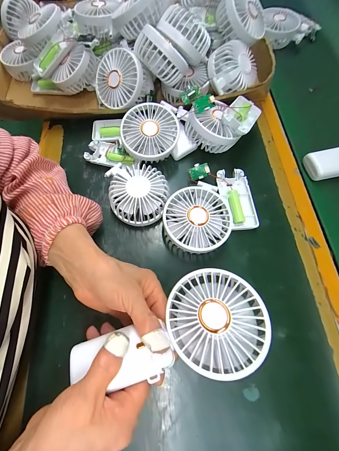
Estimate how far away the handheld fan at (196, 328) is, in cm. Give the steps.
Edge pixels: (70, 352), (271, 332)
Physical size ≈ 18.9 cm
Size in pixels = √((271 − 70)² + (352 − 332)²) = 202 px
Focal length ≈ 220 px
Depth = focal length × physical size ÷ size in pixels = 220 × 18.9 ÷ 202 = 20.6 cm
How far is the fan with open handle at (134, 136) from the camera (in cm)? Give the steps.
Edge pixels: (91, 138), (179, 130)
Physical size ≈ 14.1 cm
Size in pixels = √((179 − 91)² + (138 − 130)²) = 88 px
Depth = focal length × physical size ÷ size in pixels = 220 × 14.1 ÷ 88 = 35.2 cm
